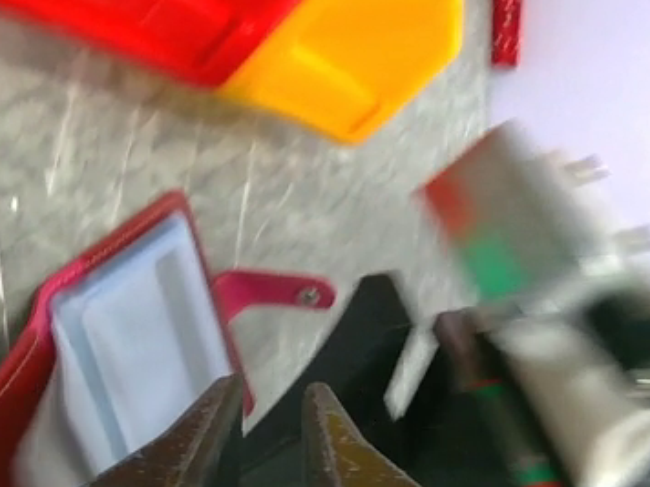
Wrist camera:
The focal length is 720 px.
range to pixel column 462, row 444	17.8 cm
range to the card holder at column 128, row 343	22.7 cm
range to pixel column 174, row 351	24.8 cm
range to pixel column 605, row 2	70.8 cm
range to pixel column 20, row 310	20.3 cm
range to pixel column 28, row 239	20.6 cm
nearer item, pixel column 13, row 221 vs pixel column 409, row 79	pixel column 13, row 221
